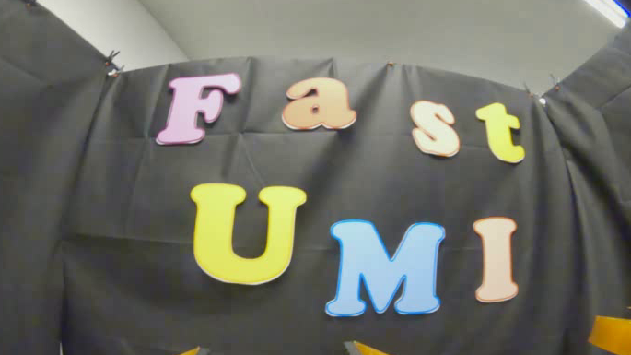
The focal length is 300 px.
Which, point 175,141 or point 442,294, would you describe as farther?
point 175,141

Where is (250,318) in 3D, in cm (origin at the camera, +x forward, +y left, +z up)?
(75.8, 18.5, -47.1)

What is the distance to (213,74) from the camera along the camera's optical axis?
1107mm

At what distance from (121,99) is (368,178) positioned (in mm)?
1091

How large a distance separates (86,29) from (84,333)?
6.817 ft

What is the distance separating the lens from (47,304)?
24.05 inches

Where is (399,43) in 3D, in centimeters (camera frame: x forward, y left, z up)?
(242.9, -81.8, 143.6)

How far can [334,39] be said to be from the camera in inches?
98.19

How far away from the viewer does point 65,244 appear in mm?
770

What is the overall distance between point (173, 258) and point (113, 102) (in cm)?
84.3

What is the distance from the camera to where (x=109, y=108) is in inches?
40.19

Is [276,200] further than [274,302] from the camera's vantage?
Yes

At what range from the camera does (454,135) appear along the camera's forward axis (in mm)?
992

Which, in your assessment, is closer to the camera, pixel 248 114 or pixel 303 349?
pixel 303 349

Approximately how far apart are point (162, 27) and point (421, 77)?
2542mm

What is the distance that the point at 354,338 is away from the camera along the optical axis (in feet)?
2.431

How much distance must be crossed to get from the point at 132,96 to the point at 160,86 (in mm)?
139

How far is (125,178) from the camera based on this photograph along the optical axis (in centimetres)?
90.6

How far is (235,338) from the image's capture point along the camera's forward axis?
73.1cm

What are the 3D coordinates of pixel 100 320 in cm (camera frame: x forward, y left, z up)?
(68.6, 72.3, -53.1)

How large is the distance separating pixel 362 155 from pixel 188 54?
2753 millimetres
